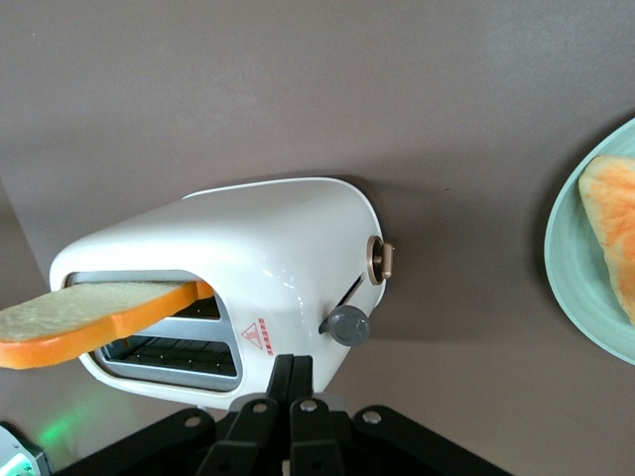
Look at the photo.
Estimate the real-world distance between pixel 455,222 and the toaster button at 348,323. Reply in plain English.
Roughly 0.15 m.

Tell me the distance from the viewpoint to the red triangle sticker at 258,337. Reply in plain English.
Roughly 0.22 m.

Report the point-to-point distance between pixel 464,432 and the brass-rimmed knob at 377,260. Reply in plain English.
It comes to 0.21 m.

